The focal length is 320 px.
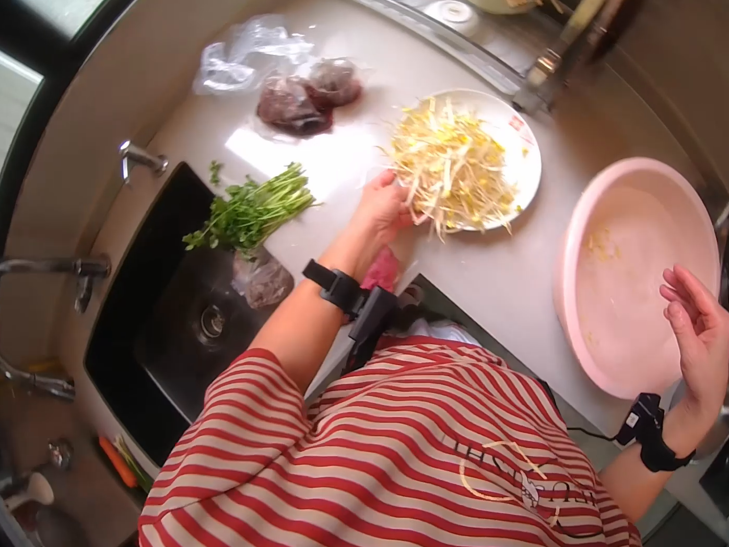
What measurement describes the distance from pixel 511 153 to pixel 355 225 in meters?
0.269

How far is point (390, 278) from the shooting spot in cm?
46.5

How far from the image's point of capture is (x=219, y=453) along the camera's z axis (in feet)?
0.453

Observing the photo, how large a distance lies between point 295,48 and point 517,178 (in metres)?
0.370

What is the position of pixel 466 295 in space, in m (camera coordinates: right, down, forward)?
(0.147, 0.032, 0.452)

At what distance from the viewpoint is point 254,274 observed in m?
0.652

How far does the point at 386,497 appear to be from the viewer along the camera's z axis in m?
0.136

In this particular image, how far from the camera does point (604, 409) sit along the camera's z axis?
16.50 inches

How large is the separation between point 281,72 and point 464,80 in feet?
1.034

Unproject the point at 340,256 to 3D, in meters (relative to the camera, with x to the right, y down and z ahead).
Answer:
(-0.027, -0.018, 0.356)

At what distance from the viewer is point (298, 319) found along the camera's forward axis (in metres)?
0.318

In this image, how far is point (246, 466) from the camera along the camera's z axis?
13.8 cm

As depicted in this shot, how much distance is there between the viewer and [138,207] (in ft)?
1.762

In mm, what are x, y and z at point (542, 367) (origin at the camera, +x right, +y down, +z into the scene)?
(275, 153, 436)

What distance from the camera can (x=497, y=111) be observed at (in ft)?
1.375

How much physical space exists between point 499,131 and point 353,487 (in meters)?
0.487
